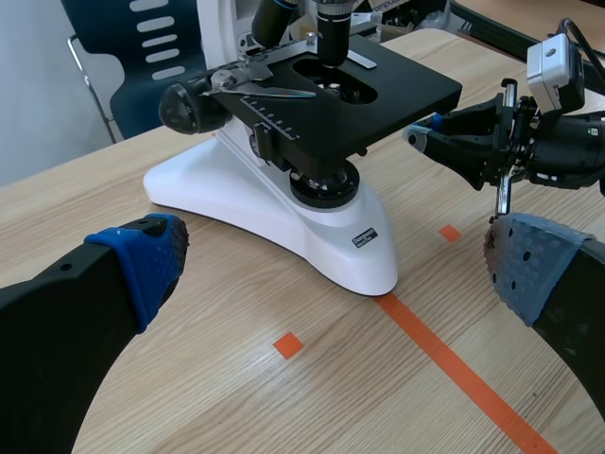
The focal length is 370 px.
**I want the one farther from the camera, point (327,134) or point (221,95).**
Point (221,95)

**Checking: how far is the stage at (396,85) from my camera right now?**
~0.27 m

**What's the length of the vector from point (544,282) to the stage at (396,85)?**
~0.22 m

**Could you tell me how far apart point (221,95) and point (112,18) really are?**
~1.00 m

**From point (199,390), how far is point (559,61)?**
~0.36 m

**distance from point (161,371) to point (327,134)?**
~0.24 m

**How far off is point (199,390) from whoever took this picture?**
~0.30 m

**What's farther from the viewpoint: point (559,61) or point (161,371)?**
Point (161,371)

